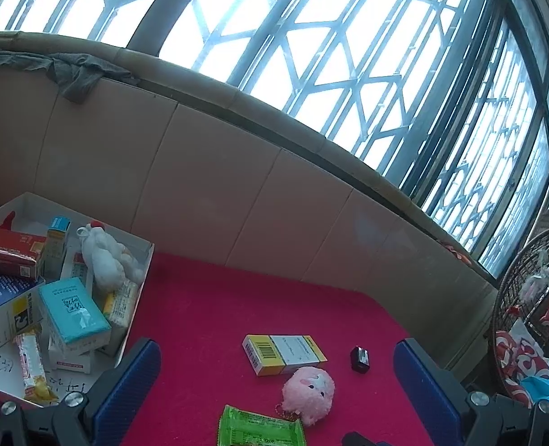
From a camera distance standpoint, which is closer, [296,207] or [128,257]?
[128,257]

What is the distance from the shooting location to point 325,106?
28.85 inches

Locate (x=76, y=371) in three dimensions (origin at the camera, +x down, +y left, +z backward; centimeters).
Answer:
(13.4, 19.1, -18.6)

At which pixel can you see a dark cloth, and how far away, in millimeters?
[74,74], 287 millimeters

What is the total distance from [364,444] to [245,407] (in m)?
0.147

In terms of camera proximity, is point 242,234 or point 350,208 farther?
point 350,208

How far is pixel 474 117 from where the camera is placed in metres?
0.888

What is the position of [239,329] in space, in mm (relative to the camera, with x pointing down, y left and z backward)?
(154, 52, -382)

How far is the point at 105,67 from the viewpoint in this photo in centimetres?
31.9

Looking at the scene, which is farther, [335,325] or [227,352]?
[335,325]

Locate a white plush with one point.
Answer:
(107, 254)

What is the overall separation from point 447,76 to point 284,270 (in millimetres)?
949

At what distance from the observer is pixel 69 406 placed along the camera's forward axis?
50mm

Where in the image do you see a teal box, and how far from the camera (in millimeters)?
[74, 314], 187 millimeters

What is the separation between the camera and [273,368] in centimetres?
31.3

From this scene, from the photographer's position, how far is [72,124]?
32.5 cm

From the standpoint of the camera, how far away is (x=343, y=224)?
62.3cm

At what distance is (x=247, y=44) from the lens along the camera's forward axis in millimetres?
529

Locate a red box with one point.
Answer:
(6,253)

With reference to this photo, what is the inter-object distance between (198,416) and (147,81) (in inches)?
18.58

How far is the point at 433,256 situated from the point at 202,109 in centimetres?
86.6
